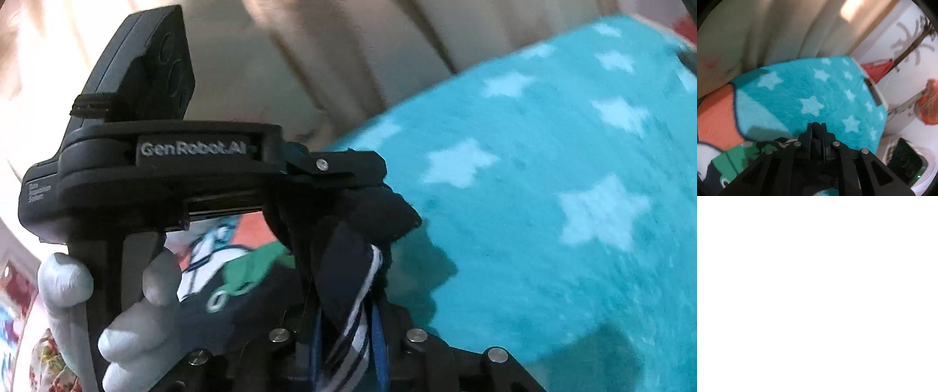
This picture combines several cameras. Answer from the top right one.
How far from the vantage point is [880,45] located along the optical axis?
24.79 inches

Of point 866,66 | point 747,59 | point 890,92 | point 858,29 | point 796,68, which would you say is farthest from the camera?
point 890,92

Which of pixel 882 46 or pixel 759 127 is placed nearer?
pixel 759 127

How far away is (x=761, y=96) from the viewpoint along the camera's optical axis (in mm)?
166

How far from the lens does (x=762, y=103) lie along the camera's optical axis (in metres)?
0.162

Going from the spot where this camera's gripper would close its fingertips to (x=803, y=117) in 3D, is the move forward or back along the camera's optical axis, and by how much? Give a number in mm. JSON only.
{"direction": "forward", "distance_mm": 63}

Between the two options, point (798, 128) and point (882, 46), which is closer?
point (798, 128)

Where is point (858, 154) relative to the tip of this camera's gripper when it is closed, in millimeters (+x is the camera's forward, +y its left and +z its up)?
(-64, -37, -13)

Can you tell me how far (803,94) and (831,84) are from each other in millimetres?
108

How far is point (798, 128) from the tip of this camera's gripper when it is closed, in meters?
0.062

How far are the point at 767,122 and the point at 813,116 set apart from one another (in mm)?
100

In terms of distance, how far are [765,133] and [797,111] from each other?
0.263 ft

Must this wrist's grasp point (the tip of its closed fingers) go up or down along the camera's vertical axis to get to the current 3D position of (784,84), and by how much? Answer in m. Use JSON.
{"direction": "up", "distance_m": 0.074}

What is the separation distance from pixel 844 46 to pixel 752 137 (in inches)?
18.94

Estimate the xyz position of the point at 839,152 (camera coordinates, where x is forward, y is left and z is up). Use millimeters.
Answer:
(68, -19, -42)

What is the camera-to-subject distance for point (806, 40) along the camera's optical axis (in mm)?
219

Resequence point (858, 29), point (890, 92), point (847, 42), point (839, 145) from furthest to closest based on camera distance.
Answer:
1. point (890, 92)
2. point (847, 42)
3. point (858, 29)
4. point (839, 145)

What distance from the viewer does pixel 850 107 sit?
27.4 centimetres

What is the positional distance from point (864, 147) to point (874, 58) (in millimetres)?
917

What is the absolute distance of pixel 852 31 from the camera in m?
0.288

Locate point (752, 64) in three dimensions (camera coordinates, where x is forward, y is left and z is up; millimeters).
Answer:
(185, 166, 95)

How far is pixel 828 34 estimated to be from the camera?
0.255 m

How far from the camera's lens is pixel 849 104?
0.278 metres

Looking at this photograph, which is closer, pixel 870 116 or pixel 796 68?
pixel 796 68

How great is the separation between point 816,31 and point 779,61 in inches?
5.33

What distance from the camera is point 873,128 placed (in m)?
0.285

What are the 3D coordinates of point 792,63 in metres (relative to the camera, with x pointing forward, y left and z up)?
(0.249, 0.070, 0.111)
